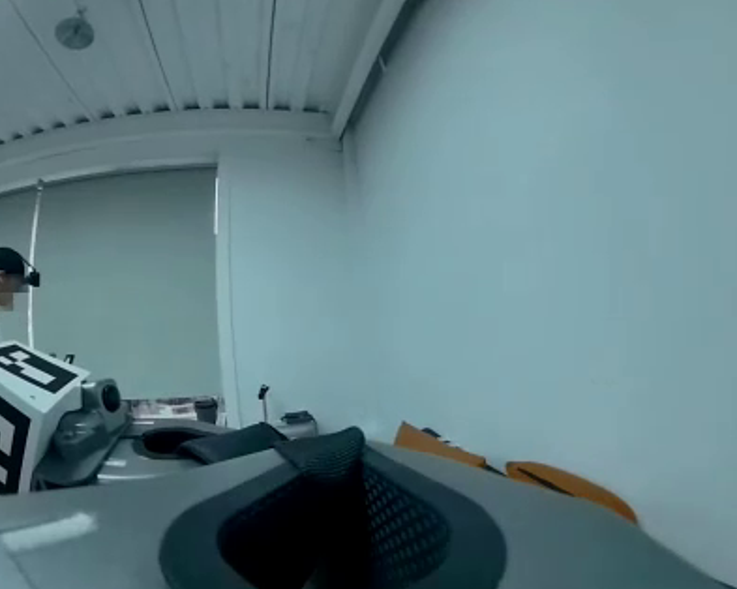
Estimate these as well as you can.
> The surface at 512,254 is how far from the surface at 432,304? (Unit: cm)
49 cm.
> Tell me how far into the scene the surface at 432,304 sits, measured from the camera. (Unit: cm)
128 cm.
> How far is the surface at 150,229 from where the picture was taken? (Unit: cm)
196 cm.
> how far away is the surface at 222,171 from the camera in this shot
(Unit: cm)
203 cm.
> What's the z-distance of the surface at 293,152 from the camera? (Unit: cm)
221 cm.
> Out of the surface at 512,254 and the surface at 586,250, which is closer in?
The surface at 586,250.
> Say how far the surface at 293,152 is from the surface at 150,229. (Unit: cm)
136 cm.
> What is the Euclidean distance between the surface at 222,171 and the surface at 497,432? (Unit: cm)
248 cm.
